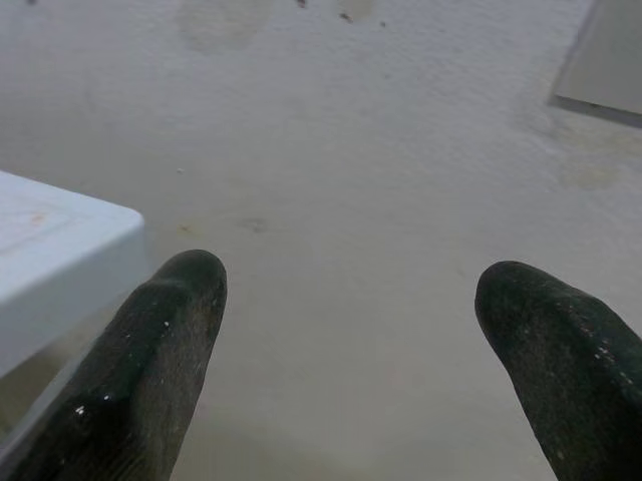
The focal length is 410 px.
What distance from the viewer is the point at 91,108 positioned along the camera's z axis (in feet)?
1.192

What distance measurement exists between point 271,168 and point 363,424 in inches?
11.48

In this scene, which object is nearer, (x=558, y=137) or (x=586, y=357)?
(x=586, y=357)

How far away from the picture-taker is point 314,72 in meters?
0.300

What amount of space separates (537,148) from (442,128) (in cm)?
6.6

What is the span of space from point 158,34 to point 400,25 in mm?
188

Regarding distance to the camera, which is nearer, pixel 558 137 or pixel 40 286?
pixel 40 286

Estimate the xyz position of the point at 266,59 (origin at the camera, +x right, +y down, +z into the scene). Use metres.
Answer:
(-0.044, -0.135, 0.306)

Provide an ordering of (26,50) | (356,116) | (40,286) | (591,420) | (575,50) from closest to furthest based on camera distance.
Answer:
(591,420)
(40,286)
(575,50)
(356,116)
(26,50)

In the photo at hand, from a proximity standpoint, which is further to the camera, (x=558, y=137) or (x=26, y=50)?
(x=26, y=50)

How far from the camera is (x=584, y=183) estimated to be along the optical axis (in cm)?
28.3

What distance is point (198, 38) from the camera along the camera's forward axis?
12.32 inches

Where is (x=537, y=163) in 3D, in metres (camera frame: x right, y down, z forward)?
(0.150, -0.053, 0.286)

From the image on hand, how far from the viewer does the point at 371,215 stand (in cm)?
33.6

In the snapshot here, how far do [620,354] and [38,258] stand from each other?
242 millimetres

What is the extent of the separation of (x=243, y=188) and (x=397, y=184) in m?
0.134

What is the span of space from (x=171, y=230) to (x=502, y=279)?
1.176 ft

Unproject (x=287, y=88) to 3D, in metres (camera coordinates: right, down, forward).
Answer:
(-0.028, -0.115, 0.310)

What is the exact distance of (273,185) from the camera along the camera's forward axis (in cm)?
34.9

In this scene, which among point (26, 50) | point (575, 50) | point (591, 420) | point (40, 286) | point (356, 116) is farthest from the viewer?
point (26, 50)

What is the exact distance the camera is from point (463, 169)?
0.301 meters

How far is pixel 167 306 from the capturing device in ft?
0.231

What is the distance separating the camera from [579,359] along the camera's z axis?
6.6 cm
